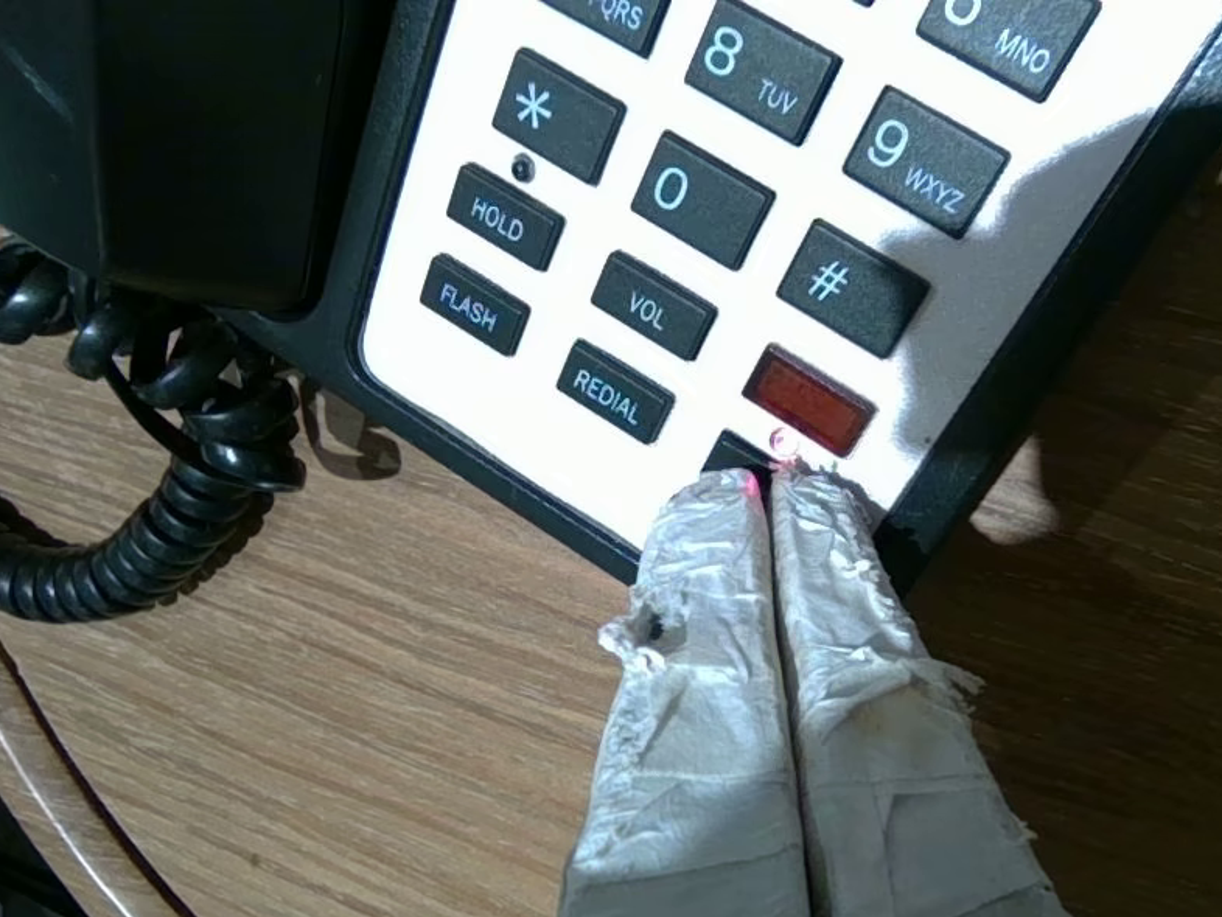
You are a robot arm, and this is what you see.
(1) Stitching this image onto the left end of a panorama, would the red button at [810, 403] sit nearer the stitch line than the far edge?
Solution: yes
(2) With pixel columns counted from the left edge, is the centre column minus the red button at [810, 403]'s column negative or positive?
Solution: negative
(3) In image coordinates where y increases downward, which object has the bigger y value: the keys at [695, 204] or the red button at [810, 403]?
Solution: the red button
